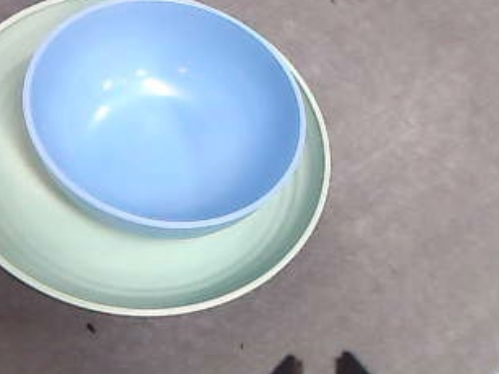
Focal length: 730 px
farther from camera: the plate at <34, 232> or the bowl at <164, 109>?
The bowl

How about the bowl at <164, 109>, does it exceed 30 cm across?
No

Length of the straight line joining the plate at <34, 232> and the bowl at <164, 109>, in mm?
~102 mm

